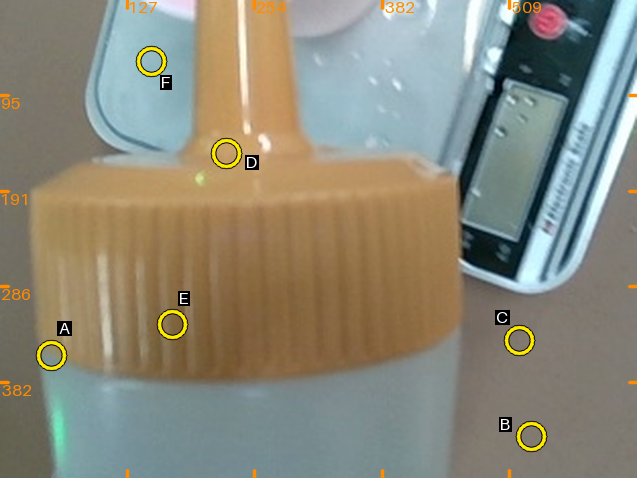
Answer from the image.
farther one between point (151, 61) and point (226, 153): point (151, 61)
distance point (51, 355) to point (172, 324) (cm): 1.8
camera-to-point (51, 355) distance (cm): 8.4
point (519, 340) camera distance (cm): 30.9
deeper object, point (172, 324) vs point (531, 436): point (531, 436)
